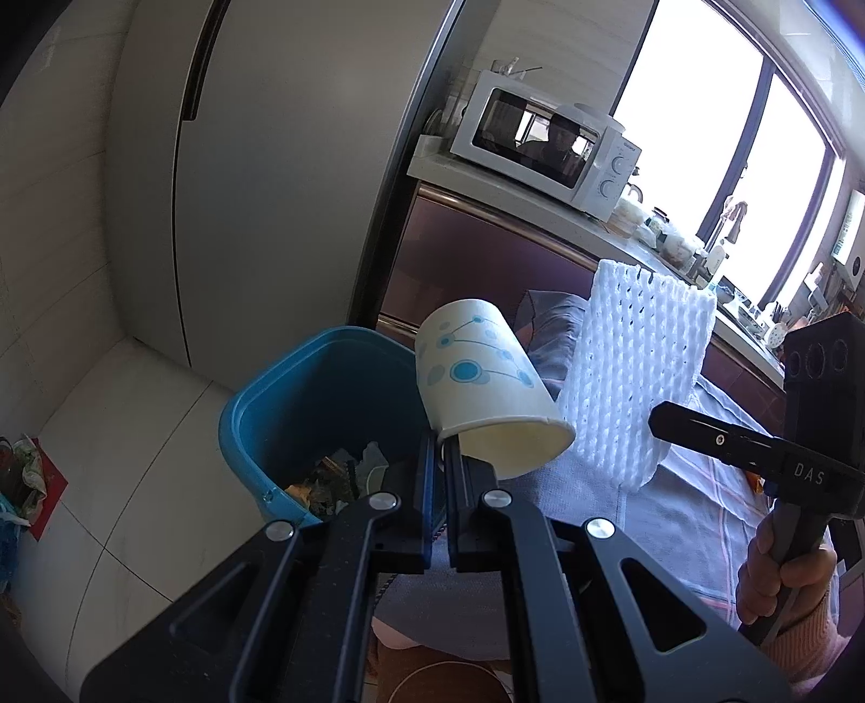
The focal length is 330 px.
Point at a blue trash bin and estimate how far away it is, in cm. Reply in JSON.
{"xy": [303, 399], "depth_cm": 32.5}
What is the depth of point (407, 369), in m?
0.34
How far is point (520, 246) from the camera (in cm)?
63.7
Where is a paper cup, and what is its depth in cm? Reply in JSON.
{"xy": [484, 392], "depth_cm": 12.6}
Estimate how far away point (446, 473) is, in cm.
9.5
